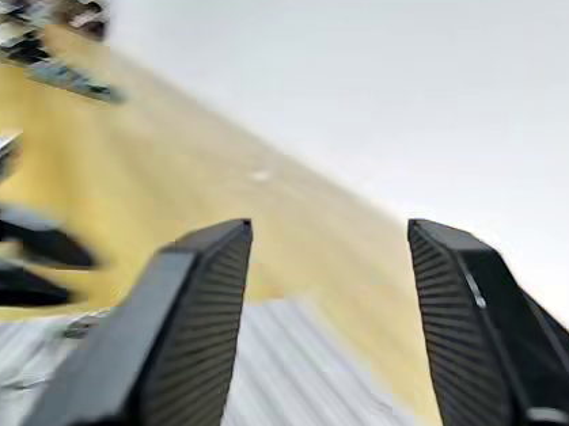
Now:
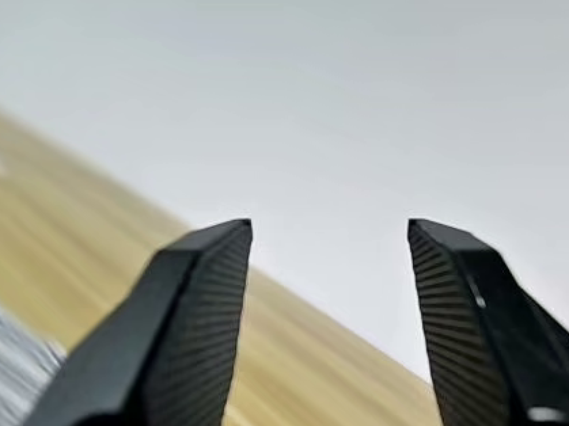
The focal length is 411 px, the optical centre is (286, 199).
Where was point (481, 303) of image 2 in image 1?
on the gripper
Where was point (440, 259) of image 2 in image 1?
on the gripper
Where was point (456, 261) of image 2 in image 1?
on the gripper
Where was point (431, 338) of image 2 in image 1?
on the gripper
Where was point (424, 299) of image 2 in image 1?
on the gripper
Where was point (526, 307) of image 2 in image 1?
on the gripper
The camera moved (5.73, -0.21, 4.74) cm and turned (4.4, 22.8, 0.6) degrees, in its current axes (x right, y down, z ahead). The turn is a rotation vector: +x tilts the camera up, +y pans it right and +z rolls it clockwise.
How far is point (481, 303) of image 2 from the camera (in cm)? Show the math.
Same point in image 1: it moves with the camera, so can't triangulate
Depth by eye ~ 6.3 cm
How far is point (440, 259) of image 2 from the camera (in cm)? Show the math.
Same point in image 1: it moves with the camera, so can't triangulate
Depth by eye ~ 7.5 cm
